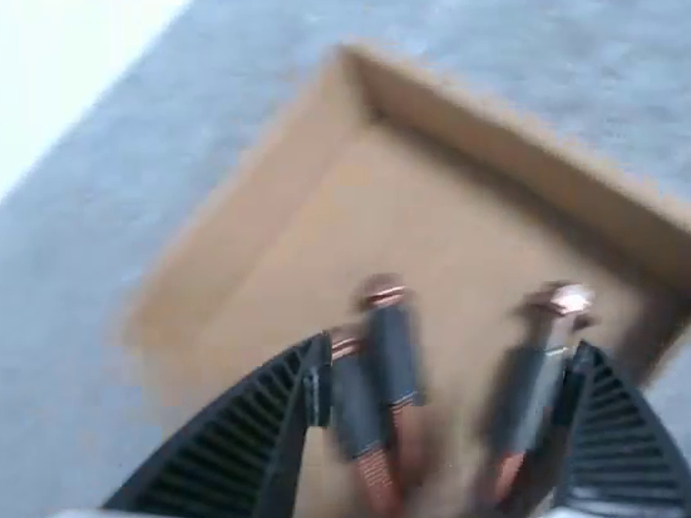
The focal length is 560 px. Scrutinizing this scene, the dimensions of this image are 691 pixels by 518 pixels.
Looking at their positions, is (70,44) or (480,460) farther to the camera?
(70,44)

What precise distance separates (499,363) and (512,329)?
0.041 feet

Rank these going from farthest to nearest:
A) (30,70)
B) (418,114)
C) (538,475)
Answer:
(30,70) > (418,114) > (538,475)

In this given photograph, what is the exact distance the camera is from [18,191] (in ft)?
1.182

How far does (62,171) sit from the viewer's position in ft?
1.138

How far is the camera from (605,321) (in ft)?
0.595

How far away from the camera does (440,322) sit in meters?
0.206

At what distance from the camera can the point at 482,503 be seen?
7.16 inches

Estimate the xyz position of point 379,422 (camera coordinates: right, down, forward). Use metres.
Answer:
(0.012, 0.055, 0.193)

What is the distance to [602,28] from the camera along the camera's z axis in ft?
0.717

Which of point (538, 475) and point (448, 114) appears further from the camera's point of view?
point (448, 114)

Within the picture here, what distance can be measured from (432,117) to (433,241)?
0.048 metres

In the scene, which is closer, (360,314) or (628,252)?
(628,252)

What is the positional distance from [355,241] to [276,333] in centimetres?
5.0

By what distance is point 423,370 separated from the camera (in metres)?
0.203

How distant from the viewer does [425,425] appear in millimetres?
197

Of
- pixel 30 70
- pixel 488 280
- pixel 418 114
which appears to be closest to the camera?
pixel 488 280

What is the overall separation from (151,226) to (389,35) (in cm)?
15.3

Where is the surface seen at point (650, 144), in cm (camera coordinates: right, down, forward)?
(10.8, -4.0, 19.5)

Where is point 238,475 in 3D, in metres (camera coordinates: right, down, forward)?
(-0.015, 0.030, 0.081)

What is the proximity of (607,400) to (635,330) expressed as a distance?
0.081m

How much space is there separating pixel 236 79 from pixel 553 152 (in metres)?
0.194

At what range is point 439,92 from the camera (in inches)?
7.60
